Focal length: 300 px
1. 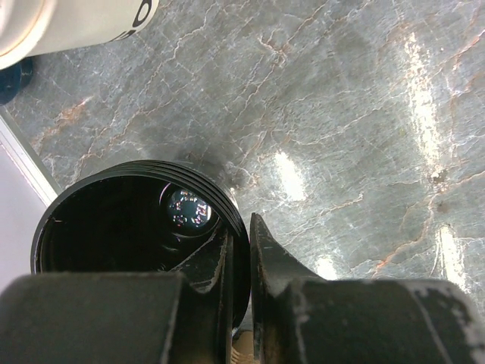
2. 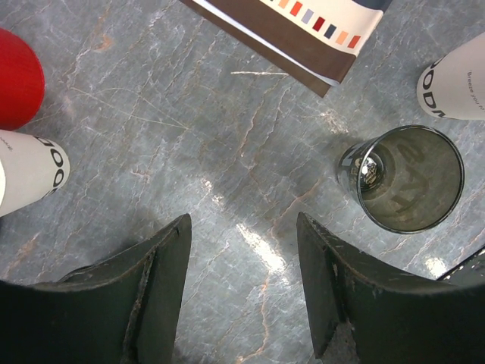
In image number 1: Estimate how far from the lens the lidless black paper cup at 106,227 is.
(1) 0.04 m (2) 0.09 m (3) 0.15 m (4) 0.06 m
3
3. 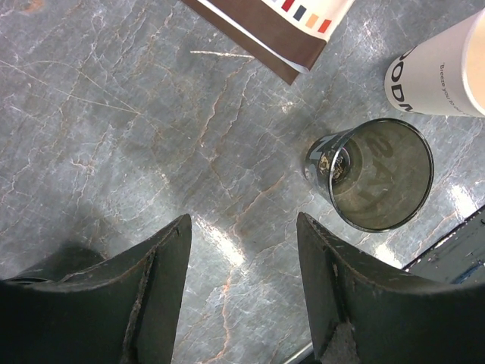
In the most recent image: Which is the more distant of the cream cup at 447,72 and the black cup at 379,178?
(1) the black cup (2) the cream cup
1
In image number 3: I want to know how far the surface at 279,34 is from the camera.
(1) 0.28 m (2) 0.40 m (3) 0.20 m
1
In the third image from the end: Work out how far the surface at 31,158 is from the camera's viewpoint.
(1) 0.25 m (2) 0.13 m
1
